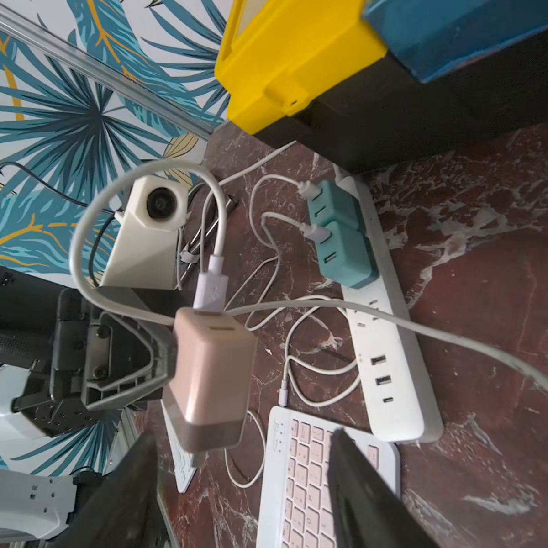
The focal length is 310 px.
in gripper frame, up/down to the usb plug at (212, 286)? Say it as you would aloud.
Up: one centimetre.

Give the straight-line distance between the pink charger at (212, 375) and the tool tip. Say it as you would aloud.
Three centimetres.

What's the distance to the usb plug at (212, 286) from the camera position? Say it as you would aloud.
Sixteen centimetres.

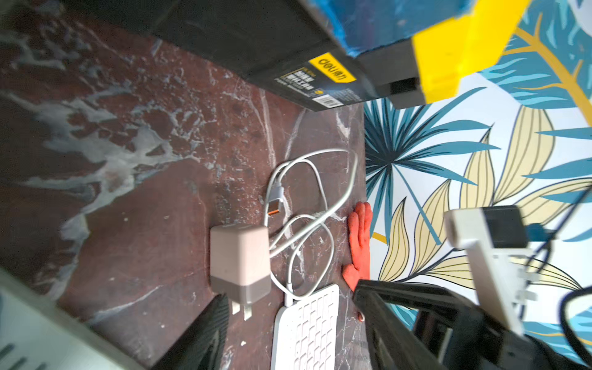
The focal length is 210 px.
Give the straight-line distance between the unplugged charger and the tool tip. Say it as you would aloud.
Five centimetres.

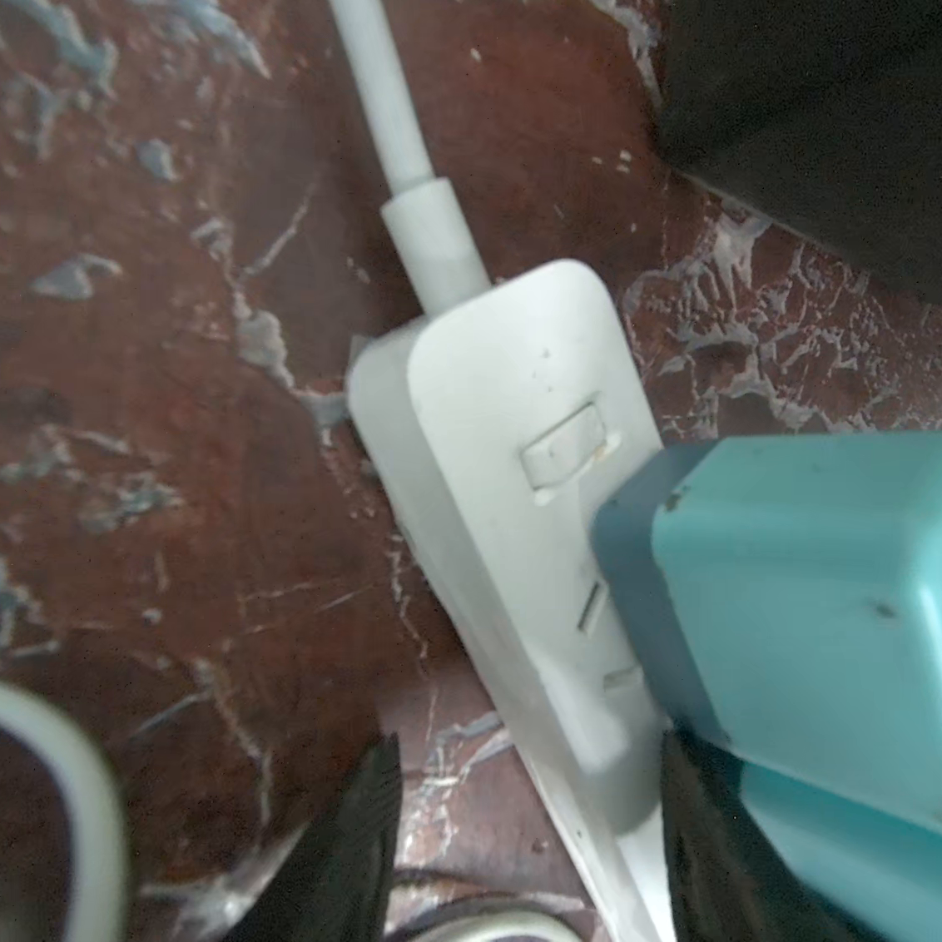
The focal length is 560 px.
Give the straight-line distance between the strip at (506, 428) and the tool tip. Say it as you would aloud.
Five centimetres.

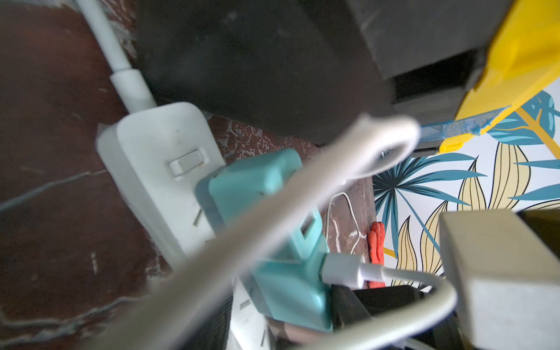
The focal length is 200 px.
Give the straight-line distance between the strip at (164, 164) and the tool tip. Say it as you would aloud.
Seven centimetres.

